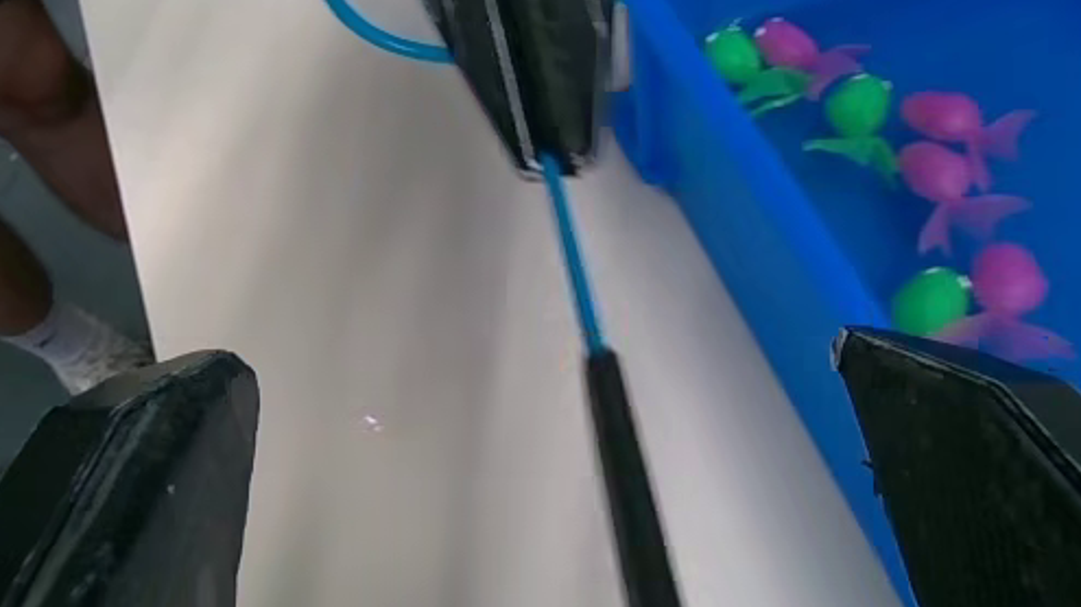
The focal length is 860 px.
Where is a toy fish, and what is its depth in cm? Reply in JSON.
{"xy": [787, 49], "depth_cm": 27.2}
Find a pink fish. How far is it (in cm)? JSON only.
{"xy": [948, 116], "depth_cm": 24.7}
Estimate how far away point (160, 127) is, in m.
0.342
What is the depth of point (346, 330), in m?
0.283
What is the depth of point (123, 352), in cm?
97.0
